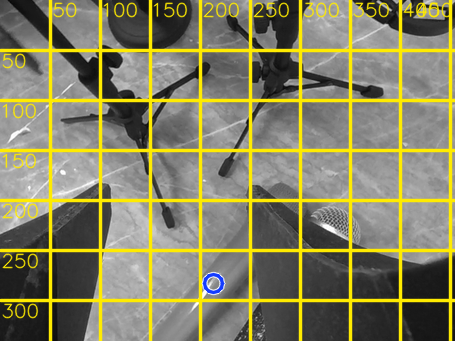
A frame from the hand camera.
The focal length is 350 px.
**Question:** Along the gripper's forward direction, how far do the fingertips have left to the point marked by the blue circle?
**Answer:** 3.3 cm.

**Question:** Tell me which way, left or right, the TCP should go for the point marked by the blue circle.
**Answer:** Right.

